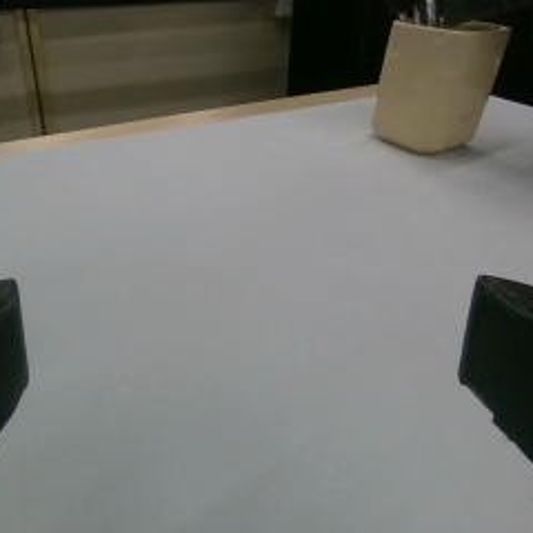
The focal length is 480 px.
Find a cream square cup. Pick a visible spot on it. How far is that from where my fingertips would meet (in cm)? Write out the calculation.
Where the fingertips would meet: pixel (237, 299), depth ≈ 11.4 cm
Cream square cup: pixel (443, 61), depth ≈ 41.0 cm
Forward = object depth − fingertip depth = 41.0 − 11.4 = 29.6 cm
Right of the fingertips ≈ 20.2 cm
Down from the fingertips ≈ -18.4 cm
Distance = √(forward² + right² + down²) = √(29.6² + 20.2² + (-18.4)²) = 40.3 cm
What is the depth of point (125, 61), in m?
1.57
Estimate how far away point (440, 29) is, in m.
0.40
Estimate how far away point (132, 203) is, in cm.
36.9
